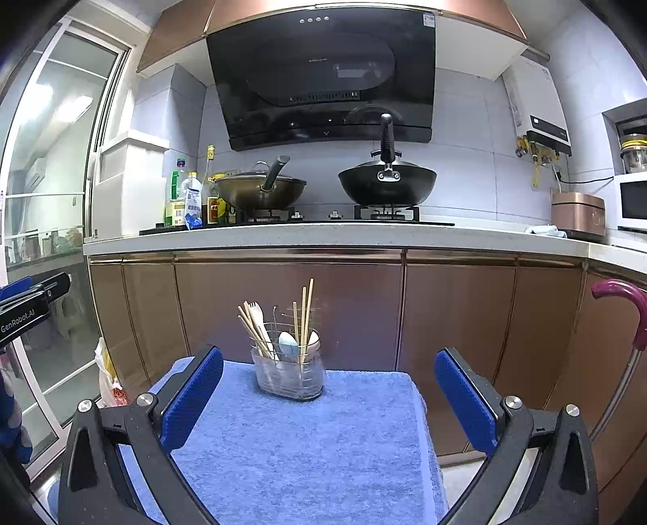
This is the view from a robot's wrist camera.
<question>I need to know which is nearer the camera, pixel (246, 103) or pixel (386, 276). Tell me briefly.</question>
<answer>Pixel (386, 276), by the look of it.</answer>
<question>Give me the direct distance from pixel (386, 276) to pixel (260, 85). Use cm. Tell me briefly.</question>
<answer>Estimated: 78.3 centimeters.</answer>
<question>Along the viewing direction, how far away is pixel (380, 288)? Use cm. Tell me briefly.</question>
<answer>51.6 centimeters, roughly.</answer>
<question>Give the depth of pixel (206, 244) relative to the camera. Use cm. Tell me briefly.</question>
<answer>That's 53.2 centimeters.</answer>
